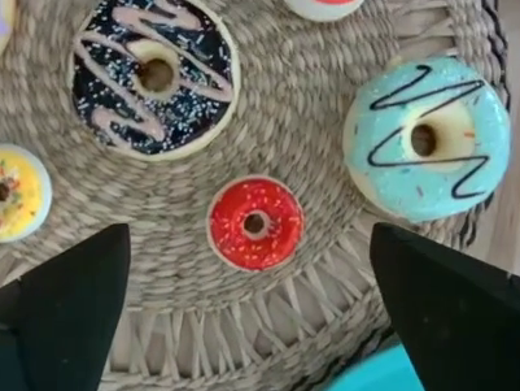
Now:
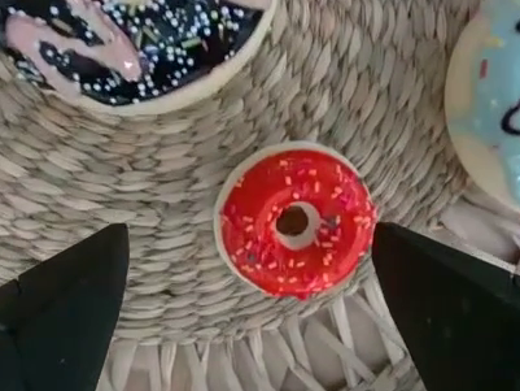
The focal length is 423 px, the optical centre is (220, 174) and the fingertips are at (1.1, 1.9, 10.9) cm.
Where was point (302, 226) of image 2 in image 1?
[260, 227]
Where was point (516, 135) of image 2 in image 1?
[376, 166]
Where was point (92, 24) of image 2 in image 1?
[138, 111]
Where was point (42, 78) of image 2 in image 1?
[109, 140]
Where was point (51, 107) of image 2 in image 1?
[106, 158]
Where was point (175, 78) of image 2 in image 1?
[183, 139]
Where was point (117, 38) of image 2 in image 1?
[151, 118]
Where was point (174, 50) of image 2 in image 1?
[182, 124]
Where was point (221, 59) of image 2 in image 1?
[207, 128]
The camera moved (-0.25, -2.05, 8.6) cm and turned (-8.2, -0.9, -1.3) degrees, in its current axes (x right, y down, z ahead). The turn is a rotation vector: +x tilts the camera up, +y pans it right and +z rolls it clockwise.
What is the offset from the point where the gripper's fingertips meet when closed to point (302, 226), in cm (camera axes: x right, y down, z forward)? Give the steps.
In image 1: (260, 227)
Lens distortion: small
Without the rotation = (260, 227) rotated by (8.2, 0.9, 1.3) degrees = (266, 167)
Shift in y = 167 - 226 = -59 px
Pixels from centre = 167 - 174 = -7 px
Depth = (focal length * move down - pixels from centre * move ahead) / shift = (423 * (-2.05) - (-7) * 8.6) / (-59) = (-867.15 - (-60.2)) / (-59) = -806.95 / (-59) = 13.7 cm
Right of the camera = (x - centre x) * depth / focal length = (302 - 220) * 13.7 / 423 = 2.7 cm
Down from the camera = (y - centre y) * depth / focal length = (226 - 174) * 13.7 / 423 = 1.7 cm
Offset = (right, down, depth) - fingertips = (2.7, 1.7, 13.7) - (1.1, 1.9, 10.9) = (1.6, -0.2, 2.8) cm
Between the fingers? no
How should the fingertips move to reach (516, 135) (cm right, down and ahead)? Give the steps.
In image 1: (376, 166)
Lens distortion: small
Without the rotation = (376, 166) rotated by (8.2, 0.9, 1.3) degrees = (386, 108)
Shift in x = 386 - 516 = -130 px
Pixels from centre = 386 - 220 = 166 px
Depth = (focal length * move right - pixels from centre * move ahead) / shift = (423 * (-0.25) - 166 * 8.6) / (-130) = (-105.75 - 1427.6) / (-130) = -1533.35 / (-130) = 11.8 cm
Right of the camera = (x - centre x) * depth / focal length = (516 - 220) * 11.8 / 423 = 8.3 cm
Down from the camera = (y - centre y) * depth / focal length = (135 - 174) * 11.8 / 423 = -1.1 cm
Offset = (right, down, depth) - fingertips = (8.3, -1.1, 11.8) - (1.1, 1.9, 10.9) = (7.2, -3.0, 0.9) cm
Between the fingers? no
